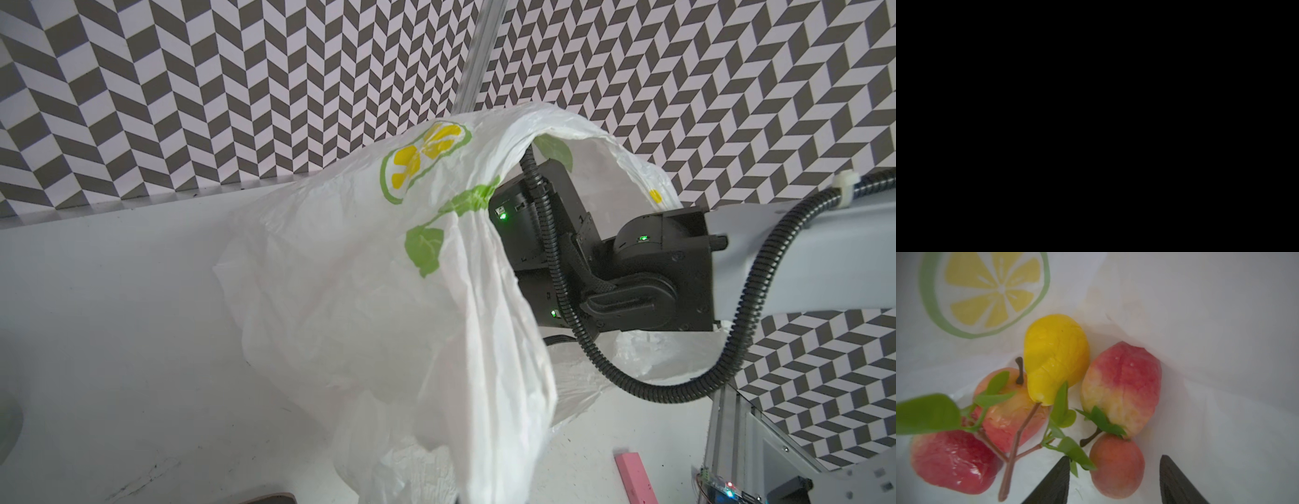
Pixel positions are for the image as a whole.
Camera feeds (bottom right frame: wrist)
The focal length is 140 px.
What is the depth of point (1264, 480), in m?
0.099
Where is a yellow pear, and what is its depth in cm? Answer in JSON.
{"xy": [1056, 357], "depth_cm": 10.4}
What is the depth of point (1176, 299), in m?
0.136
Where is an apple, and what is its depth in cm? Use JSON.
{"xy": [952, 462], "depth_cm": 11.8}
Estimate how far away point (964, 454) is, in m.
0.120
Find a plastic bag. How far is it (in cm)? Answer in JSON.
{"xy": [1201, 318], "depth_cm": 12.9}
